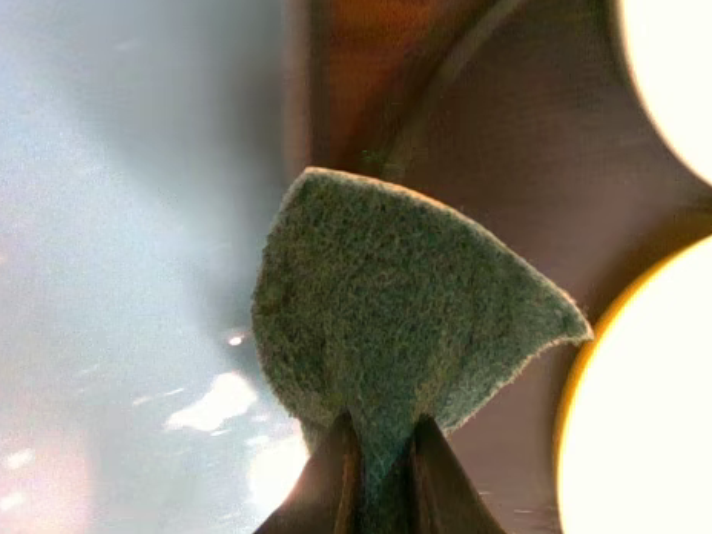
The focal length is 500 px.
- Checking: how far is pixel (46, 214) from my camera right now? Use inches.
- 6 inches
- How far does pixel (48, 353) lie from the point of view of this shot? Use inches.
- 7 inches
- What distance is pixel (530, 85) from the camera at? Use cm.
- 18 centimetres
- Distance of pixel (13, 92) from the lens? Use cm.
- 16 centimetres
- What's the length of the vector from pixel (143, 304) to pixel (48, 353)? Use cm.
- 3 centimetres
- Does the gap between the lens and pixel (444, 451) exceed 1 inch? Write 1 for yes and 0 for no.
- 1
